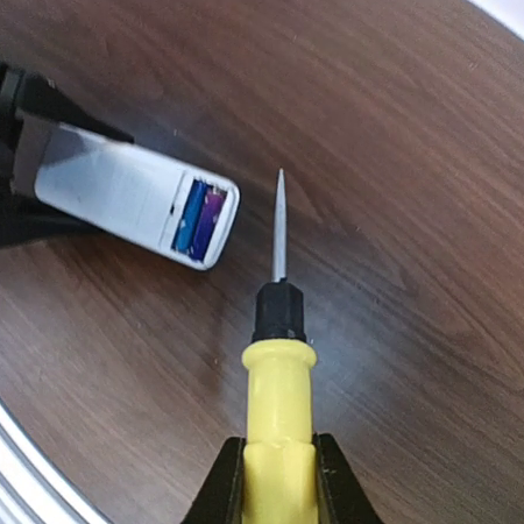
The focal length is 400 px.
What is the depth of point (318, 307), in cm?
27.5
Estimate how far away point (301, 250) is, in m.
0.288
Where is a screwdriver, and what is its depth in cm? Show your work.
Location: (278, 358)
Opposite edges: (249, 346), (309, 346)
Apparent size = 309 - 249 = 60 px
Physical size ≈ 1.4 cm
Distance from the camera = focal length * physical size / apparent size = 400 * 1.4 / 60 = 9.3 cm
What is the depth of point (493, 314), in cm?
28.3
